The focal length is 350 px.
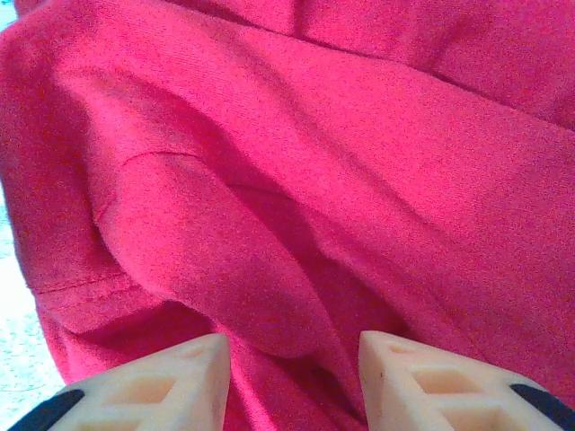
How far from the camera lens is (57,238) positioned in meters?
0.10

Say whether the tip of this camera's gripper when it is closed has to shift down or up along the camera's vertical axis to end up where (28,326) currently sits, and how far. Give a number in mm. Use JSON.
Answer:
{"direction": "down", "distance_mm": 20}

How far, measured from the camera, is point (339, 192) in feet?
0.35

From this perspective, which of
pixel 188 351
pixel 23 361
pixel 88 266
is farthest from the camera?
pixel 23 361

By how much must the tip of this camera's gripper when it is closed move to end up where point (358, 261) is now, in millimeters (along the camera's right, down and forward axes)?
(20, -21, 14)

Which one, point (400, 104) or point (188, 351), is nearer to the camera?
point (188, 351)

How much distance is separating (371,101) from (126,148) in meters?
0.08

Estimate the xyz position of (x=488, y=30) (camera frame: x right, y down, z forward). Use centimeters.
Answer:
(7.0, -6.5, 12.3)

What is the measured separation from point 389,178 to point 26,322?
189mm

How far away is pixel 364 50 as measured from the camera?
0.12 meters

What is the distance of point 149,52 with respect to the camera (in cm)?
11.1

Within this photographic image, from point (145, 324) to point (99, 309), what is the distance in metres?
0.01

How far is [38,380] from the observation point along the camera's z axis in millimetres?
170

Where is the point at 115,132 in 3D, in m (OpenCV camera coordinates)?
(-0.051, -0.024, 0.101)

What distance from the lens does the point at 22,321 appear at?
6.92 inches

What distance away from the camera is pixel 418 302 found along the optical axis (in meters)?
0.11

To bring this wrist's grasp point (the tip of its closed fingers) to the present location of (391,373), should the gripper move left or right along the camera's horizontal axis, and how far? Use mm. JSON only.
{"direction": "right", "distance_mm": 19}

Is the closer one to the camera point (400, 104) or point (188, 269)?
point (188, 269)

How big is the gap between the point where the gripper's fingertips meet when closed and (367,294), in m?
0.03

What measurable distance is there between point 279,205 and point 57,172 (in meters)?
0.07

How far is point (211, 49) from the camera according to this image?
10.7cm

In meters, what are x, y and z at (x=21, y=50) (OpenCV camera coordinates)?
(-0.079, -0.048, 0.102)

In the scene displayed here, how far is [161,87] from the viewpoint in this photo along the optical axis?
4.43 inches

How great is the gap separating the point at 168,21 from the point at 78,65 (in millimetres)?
32

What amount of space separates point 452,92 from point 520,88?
31 millimetres

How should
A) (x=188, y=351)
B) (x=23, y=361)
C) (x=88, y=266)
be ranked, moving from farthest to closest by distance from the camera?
(x=23, y=361)
(x=88, y=266)
(x=188, y=351)
